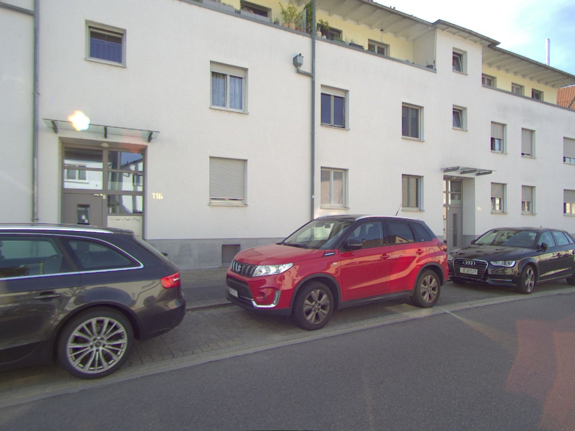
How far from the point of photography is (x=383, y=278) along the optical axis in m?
5.71

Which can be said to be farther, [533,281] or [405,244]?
[533,281]

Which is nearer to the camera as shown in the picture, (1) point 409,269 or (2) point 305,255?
(2) point 305,255

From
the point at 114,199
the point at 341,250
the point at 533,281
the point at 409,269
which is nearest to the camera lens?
the point at 341,250

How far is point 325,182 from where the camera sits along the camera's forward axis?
41.0 ft

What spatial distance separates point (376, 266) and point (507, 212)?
14.8 metres

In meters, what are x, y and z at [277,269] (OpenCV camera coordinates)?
(-0.14, 0.70, 4.78)

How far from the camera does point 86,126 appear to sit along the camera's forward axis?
352 inches

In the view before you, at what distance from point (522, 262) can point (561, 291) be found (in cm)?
96

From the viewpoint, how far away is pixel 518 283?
7.67 meters

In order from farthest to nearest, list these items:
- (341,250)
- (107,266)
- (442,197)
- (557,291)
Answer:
(442,197) > (557,291) > (341,250) > (107,266)

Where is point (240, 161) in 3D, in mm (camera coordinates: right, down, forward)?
(-1461, -1606, 10976)

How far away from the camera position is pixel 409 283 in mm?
6072

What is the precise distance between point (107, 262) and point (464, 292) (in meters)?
6.83

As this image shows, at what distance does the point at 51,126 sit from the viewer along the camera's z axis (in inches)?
330

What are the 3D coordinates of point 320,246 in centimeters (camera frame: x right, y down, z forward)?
(48, 44, 514)

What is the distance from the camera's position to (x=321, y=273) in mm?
5172

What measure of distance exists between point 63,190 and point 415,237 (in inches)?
343

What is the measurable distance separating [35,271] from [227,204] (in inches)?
272

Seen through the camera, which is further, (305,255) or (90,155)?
(90,155)

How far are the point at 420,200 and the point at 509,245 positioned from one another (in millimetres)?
6547

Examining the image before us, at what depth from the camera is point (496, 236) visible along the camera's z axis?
32.5 feet

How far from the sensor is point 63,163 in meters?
10.9
